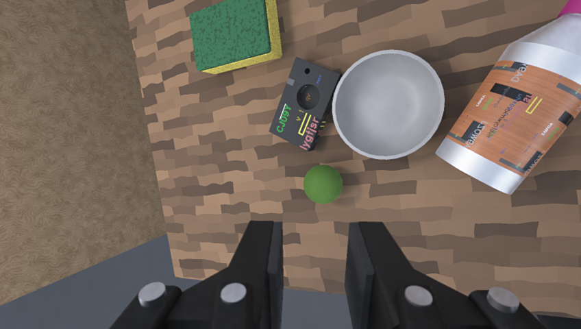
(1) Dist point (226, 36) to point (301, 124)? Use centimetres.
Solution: 12
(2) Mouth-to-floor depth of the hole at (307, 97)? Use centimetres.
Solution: 1
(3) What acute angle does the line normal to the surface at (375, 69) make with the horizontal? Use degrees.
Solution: 43
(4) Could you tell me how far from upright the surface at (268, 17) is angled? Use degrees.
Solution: 1
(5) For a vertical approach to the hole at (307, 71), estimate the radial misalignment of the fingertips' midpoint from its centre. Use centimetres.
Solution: 12
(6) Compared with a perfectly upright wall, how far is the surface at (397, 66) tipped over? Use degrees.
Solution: 43
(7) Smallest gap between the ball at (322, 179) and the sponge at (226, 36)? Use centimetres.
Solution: 12
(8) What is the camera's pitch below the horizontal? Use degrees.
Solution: 64
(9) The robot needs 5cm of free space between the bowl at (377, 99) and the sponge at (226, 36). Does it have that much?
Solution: yes
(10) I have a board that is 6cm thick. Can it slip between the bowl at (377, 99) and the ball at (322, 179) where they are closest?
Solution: no
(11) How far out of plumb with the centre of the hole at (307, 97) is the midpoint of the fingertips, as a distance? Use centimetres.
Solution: 10
